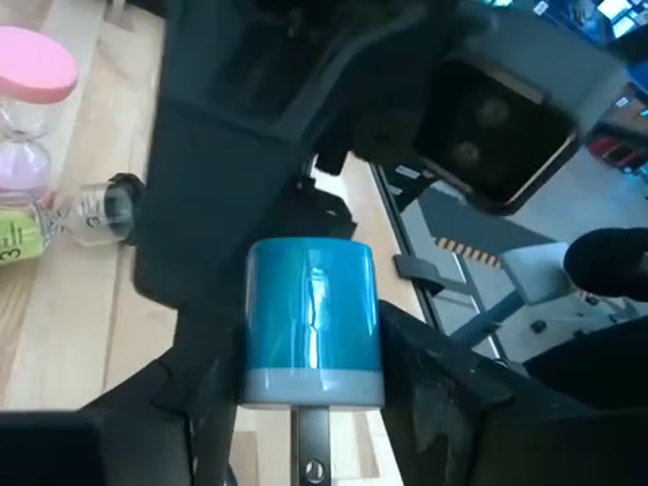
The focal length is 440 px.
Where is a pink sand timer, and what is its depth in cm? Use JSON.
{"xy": [26, 65], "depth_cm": 20.0}
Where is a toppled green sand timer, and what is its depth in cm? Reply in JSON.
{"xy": [2, 228], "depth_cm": 21.7}
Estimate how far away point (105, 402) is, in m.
0.06
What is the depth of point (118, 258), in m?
0.28
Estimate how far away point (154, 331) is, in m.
0.26
